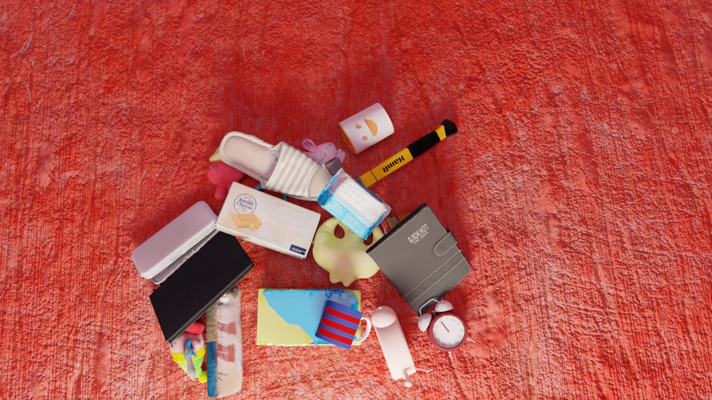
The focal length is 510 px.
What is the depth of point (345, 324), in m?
0.987
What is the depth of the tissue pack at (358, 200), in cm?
108.7
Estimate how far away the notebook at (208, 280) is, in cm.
110.5
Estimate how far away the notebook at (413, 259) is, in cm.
108.1
